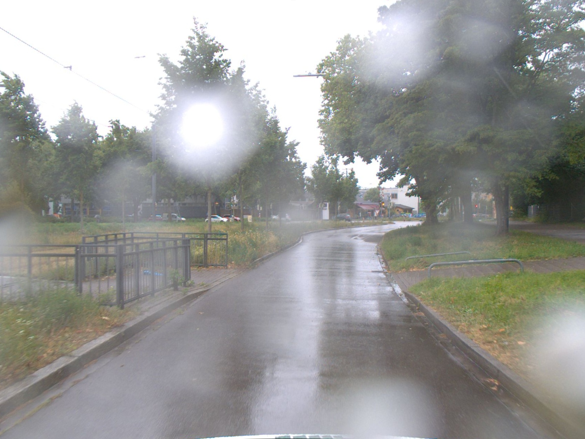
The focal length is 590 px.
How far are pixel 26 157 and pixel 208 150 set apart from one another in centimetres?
1236

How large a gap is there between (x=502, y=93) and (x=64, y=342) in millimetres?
24716

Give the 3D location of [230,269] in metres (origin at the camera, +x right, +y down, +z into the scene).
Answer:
(-1.72, 1.31, 16.28)

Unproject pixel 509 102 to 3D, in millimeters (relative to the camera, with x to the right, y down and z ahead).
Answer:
(8881, -4531, 24115)

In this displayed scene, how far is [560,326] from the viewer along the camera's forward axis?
7.06m

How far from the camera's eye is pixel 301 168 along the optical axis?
4013 cm

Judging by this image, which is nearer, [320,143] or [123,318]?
[123,318]

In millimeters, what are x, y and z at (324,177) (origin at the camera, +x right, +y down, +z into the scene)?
(3195, -4038, 60005)

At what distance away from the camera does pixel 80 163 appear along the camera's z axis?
31467mm

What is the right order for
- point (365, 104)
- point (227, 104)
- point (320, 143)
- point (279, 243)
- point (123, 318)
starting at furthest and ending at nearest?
point (320, 143)
point (365, 104)
point (279, 243)
point (227, 104)
point (123, 318)

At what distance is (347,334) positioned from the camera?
788 cm

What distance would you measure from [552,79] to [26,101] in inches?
902

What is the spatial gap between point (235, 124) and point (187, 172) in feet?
7.63

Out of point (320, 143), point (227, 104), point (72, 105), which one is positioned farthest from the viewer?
point (320, 143)

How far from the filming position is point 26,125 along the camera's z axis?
26.3 m

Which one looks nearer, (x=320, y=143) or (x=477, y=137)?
(x=477, y=137)

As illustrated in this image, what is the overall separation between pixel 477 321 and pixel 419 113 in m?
21.1

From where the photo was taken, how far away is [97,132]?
106ft

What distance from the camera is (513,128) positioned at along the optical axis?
24588 mm

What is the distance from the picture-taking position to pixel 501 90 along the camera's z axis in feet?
78.3

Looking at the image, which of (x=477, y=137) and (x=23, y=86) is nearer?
(x=477, y=137)

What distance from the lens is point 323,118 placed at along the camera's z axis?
4617 centimetres

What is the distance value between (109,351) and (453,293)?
6052 millimetres
